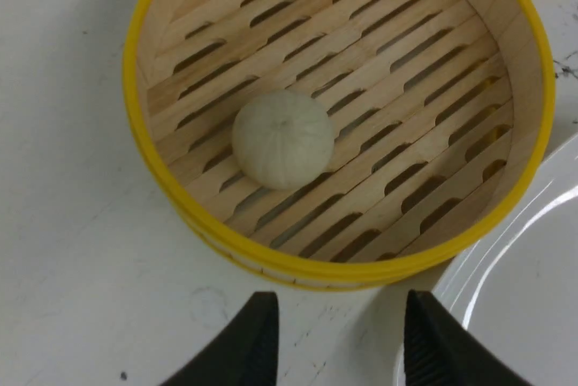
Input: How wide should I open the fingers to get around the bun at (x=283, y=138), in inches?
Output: 2.1 inches
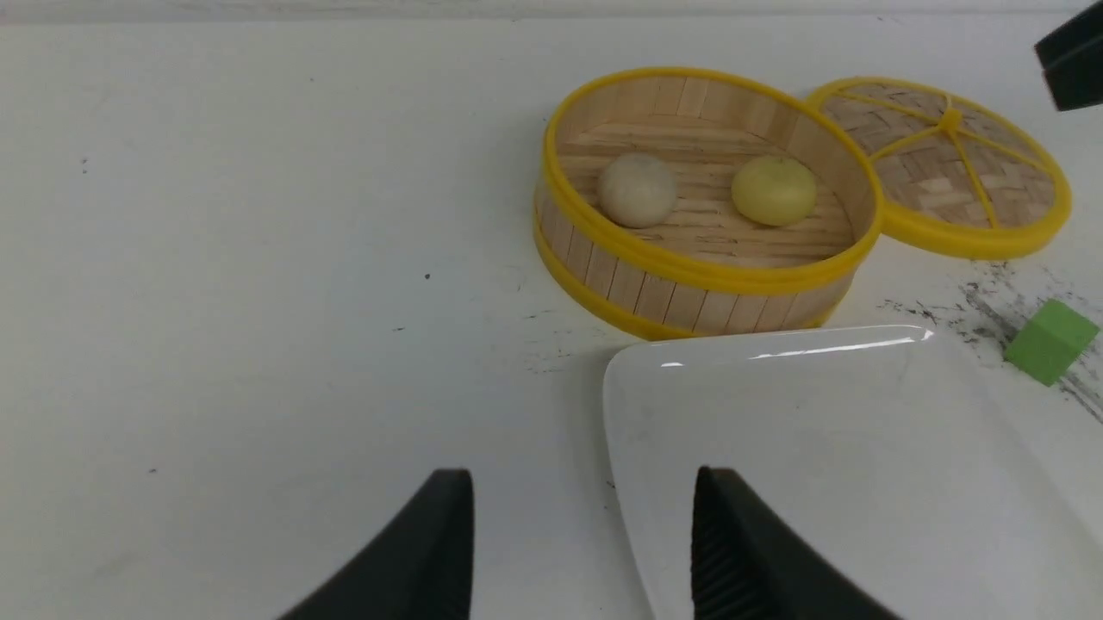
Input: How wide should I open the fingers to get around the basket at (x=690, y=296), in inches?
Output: 9.0 inches
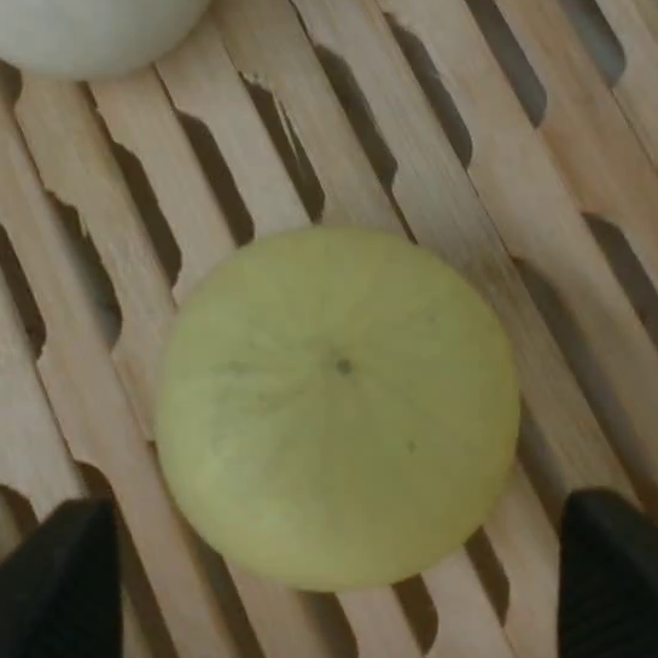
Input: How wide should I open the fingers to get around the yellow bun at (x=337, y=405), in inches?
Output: 2.2 inches
